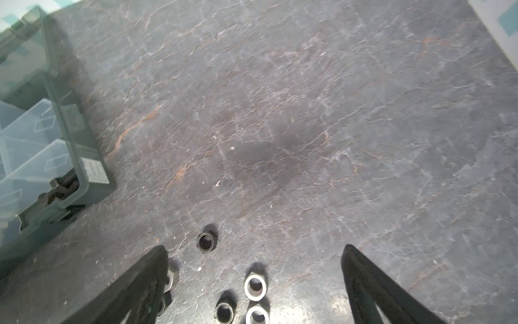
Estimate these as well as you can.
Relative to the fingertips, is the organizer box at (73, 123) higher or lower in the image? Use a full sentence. In the image, the organizer box at (73, 123) appears higher than the fingertips.
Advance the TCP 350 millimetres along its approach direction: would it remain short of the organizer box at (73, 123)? no
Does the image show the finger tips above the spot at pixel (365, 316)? Yes.
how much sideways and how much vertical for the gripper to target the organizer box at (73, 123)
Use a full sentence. Pointing the fingers straight at the organizer box at (73, 123) calls for a shift of 230 millimetres to the left and 16 millimetres up.
